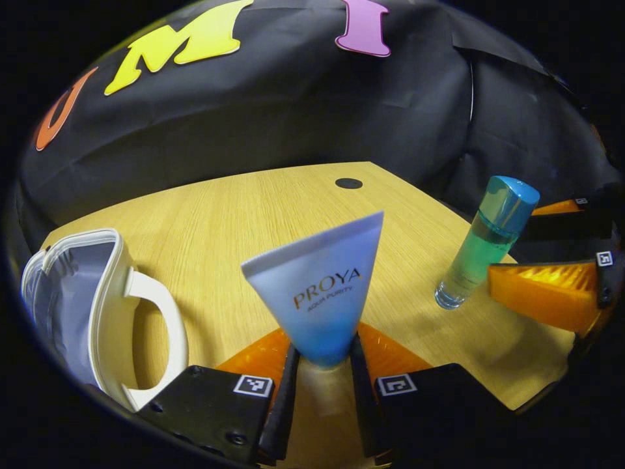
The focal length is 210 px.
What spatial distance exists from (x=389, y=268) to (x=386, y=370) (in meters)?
0.16

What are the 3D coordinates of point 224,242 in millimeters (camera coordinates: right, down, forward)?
(-113, 11, 251)

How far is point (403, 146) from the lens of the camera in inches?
20.77

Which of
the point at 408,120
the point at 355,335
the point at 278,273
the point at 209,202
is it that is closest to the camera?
the point at 278,273

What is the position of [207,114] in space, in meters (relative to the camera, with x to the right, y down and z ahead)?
(-0.232, -0.292, 0.336)

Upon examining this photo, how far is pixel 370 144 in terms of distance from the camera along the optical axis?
0.50 meters

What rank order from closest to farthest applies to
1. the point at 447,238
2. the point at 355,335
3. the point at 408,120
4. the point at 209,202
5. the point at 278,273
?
the point at 278,273 → the point at 355,335 → the point at 447,238 → the point at 209,202 → the point at 408,120

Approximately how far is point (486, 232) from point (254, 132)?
18.15 inches

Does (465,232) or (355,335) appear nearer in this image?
(355,335)

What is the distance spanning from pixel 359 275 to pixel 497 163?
2.380 ft

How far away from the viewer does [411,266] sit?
0.726 feet

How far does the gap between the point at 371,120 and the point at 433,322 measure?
0.53 metres

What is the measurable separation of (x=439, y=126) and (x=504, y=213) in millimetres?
628

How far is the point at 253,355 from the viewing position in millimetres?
91

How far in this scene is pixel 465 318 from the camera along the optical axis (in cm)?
15.4

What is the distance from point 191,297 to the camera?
0.589ft

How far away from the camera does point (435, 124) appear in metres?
0.49

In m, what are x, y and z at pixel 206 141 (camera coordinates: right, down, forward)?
(-0.239, -0.234, 0.375)

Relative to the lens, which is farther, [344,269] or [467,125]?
[467,125]

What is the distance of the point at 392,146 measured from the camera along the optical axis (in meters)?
0.52

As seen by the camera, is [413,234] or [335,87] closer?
[413,234]

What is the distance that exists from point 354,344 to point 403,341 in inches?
2.86

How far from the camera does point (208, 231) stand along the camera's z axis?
0.890 feet
